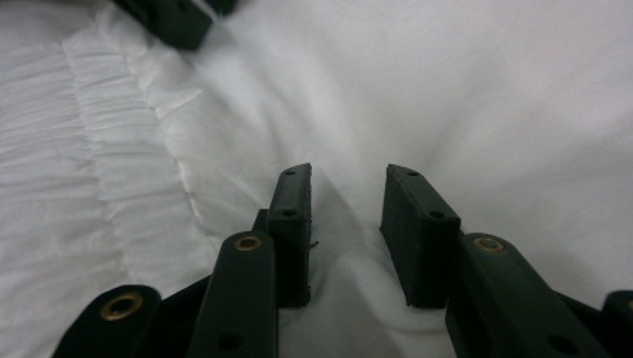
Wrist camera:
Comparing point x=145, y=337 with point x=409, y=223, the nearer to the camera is point x=145, y=337.
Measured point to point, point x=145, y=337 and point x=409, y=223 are sixty millimetres apart.
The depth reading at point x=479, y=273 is sixty-two millimetres.
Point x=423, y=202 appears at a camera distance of seventy-eight millimetres.
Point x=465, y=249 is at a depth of sixty-nine millimetres.
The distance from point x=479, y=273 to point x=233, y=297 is forty-six millimetres.
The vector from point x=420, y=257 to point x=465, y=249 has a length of ten millimetres.
